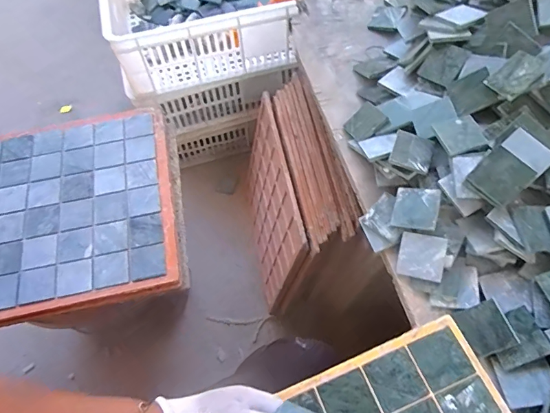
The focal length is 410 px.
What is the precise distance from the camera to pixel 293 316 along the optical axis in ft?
3.044

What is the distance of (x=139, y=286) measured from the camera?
587mm

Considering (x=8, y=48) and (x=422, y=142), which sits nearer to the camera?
(x=422, y=142)

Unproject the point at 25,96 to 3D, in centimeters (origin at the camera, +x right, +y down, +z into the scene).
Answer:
(-97.8, -42.9, 159.5)

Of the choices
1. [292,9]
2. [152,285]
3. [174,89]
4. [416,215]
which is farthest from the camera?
[174,89]

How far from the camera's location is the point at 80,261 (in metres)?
0.609

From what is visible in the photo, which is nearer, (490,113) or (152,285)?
(490,113)

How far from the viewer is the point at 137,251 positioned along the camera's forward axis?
61.8 centimetres

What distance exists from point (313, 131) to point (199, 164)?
1.736ft

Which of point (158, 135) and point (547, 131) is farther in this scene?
point (158, 135)

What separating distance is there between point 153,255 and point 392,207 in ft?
1.155

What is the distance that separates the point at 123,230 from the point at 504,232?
1.714ft

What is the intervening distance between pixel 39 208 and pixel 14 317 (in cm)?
17.7

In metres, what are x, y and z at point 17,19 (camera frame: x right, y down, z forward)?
(-0.956, -0.693, 1.513)

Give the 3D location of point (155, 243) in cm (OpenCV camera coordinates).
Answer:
(-18.4, 5.6, 62.5)

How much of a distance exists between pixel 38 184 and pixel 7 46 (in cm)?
113.6

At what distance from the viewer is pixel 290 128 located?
792 mm

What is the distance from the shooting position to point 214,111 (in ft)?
3.514

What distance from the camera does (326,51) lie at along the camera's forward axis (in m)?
0.683

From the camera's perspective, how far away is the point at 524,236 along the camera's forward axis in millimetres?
424

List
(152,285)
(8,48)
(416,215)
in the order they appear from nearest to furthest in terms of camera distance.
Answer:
(416,215), (152,285), (8,48)

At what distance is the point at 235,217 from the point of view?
1.119 metres

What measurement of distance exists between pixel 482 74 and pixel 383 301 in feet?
1.673
